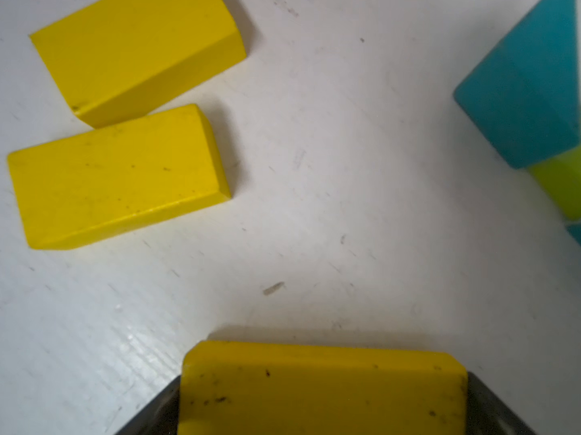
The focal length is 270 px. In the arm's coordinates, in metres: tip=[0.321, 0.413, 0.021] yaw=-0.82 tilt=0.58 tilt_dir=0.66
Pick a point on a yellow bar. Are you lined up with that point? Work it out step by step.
Yellow bar: pixel (321, 408)
Where the gripper would land: (325, 388)
Offset right in the image ≈ -0.002 m
Offset up in the image ≈ 0.002 m
Image right, in the arm's axes = (cos(yaw), sin(yaw)) = (cos(-0.82), sin(-0.82)) = (0.682, -0.731)
Image up, in the arm's axes = (-sin(yaw), cos(yaw)) = (0.731, 0.682)
Move = offset right × image right + offset up × image up = -0.002 × (0.682, -0.731) + 0.002 × (0.731, 0.682) = (0.000, 0.003) m
Target = tip + move = (0.321, 0.413) + (0.000, 0.003) = (0.321, 0.416) m
Length of the move = √(0.000² + 0.003²) = 0.003 m
Lined up (within 0.02 m)? 0.003 < 0.02, so yes
